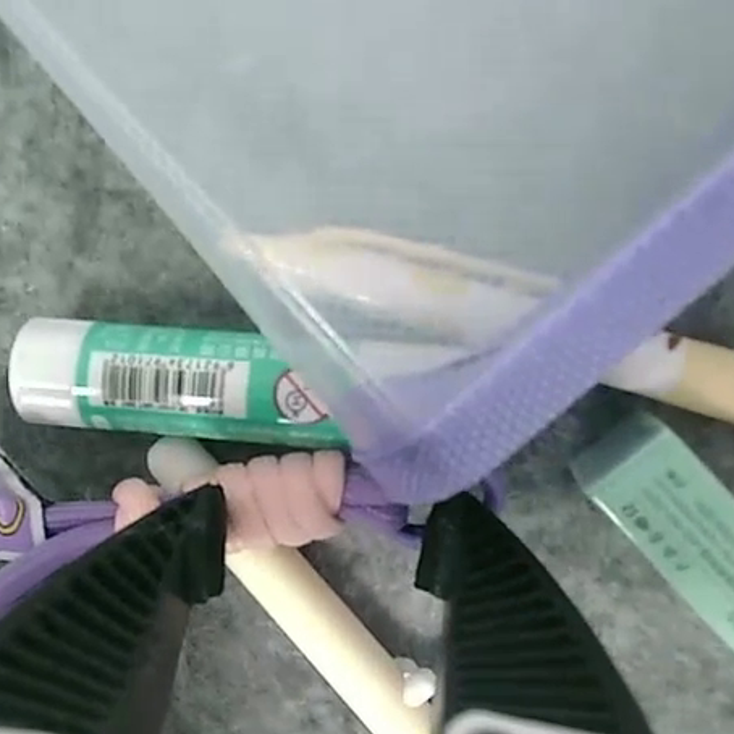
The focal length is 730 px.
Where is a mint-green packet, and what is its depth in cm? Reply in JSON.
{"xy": [683, 519], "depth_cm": 11.4}
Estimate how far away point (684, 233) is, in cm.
11.7
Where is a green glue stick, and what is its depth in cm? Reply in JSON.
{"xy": [172, 383], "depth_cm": 12.6}
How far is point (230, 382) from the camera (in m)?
0.125
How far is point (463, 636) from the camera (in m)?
0.091
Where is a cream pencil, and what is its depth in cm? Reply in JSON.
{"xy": [324, 623], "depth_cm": 13.7}
